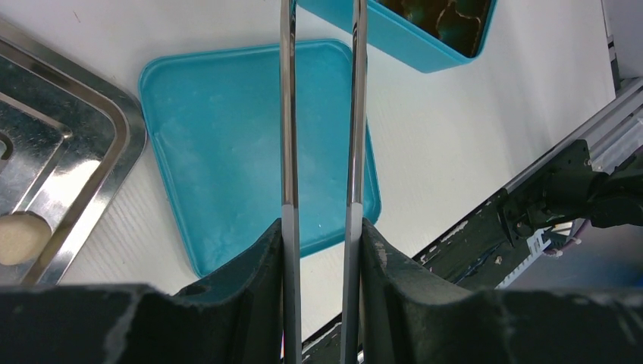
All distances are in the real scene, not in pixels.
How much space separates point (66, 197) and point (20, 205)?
0.03 meters

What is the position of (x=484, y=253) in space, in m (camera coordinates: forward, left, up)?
(0.422, -0.204, -0.091)

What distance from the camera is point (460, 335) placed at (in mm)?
44

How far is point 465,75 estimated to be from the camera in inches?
15.03

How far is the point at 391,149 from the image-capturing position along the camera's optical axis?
34.6 centimetres

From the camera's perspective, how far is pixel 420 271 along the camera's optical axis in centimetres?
8.7

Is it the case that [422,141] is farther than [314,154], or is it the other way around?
[422,141]

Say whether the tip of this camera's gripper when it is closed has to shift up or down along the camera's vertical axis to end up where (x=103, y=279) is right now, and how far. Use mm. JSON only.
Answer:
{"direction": "down", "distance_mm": 54}

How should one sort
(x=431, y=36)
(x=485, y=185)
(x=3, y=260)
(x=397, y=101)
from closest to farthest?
(x=3, y=260) < (x=431, y=36) < (x=397, y=101) < (x=485, y=185)

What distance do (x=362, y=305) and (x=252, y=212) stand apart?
7.20 inches

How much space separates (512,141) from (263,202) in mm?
340

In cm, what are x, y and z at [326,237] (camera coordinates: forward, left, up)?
(32.1, 0.0, -5.3)

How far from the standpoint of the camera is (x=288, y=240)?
11.8 cm

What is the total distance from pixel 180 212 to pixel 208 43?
0.14 meters

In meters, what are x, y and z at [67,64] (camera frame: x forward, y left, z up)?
(0.217, 0.174, 0.080)

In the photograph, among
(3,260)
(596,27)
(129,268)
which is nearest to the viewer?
(3,260)

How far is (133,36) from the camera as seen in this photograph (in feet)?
0.78

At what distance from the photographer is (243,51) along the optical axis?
26.9 centimetres

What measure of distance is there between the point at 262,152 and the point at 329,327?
19.1cm

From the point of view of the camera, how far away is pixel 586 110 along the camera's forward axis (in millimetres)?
496

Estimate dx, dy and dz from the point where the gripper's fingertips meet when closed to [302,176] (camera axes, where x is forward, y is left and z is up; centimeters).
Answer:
(15.4, 2.1, 2.5)

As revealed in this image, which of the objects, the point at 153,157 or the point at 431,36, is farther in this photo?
the point at 431,36

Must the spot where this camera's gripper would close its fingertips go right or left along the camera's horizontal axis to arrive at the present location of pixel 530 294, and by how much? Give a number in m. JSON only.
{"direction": "right", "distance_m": 0.023}

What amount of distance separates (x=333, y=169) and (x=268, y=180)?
65 mm

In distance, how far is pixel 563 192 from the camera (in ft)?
1.37

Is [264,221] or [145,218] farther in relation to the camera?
[264,221]

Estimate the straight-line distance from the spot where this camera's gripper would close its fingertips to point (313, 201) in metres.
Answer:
0.16
